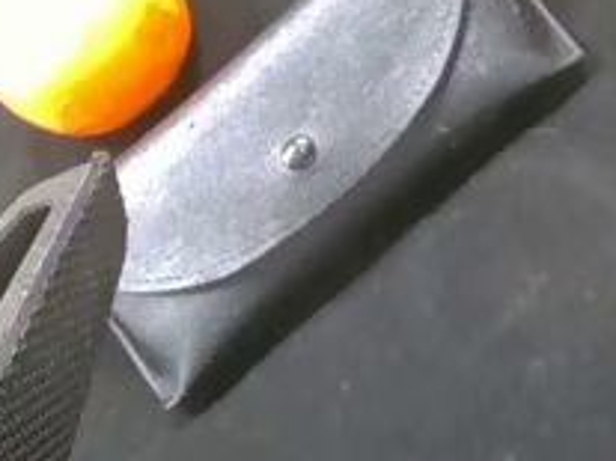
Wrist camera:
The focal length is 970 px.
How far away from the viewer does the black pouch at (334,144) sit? approximately 27.5 centimetres
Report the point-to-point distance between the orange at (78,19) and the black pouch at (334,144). approximately 10.5 centimetres
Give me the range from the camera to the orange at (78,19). approximately 32.4 centimetres
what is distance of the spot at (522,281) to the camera approximately 26.1 centimetres
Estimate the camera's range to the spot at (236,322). approximately 28.4 centimetres
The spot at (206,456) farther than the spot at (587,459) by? approximately 5.4 centimetres
